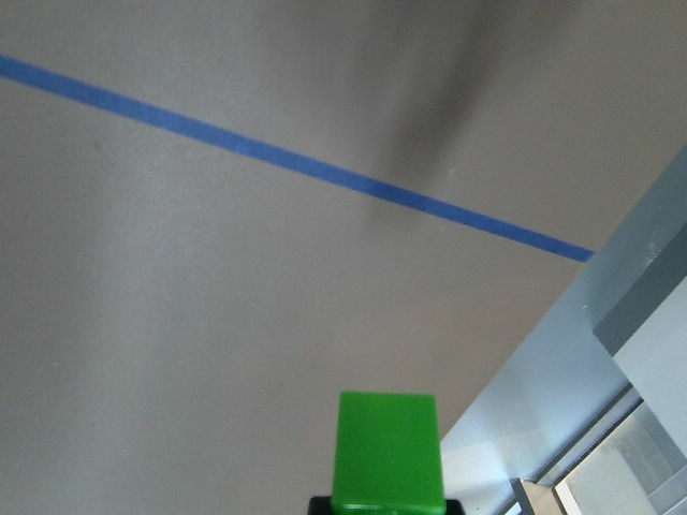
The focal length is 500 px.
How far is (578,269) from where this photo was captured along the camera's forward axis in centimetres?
34.0

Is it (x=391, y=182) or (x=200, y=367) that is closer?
(x=391, y=182)

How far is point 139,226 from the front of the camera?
11.01 inches

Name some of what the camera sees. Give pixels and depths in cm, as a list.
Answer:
- green brick (385, 451): 14.4 cm

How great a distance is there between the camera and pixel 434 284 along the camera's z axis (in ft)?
1.091

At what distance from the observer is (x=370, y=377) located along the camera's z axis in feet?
1.238

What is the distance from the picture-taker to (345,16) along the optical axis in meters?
0.230

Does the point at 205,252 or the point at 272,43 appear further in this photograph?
the point at 205,252

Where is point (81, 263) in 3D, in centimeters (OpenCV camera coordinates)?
(-15.3, 0.4, 28.8)

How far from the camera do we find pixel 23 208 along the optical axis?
264 mm

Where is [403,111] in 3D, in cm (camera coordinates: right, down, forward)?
(3.1, -7.6, 26.0)

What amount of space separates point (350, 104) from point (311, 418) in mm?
254

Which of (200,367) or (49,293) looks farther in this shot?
(200,367)

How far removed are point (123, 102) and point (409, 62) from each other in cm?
14.1

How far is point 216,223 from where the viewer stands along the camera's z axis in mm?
285

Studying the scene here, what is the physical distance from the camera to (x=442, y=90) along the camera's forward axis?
0.257 m

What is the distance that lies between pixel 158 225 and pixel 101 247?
3.6 centimetres
